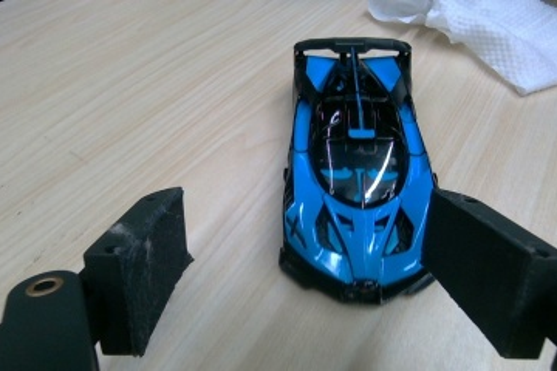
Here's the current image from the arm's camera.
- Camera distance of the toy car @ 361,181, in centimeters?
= 14.5
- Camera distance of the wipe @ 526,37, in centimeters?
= 24.0
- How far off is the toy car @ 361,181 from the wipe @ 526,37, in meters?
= 0.203
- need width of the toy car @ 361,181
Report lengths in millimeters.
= 64
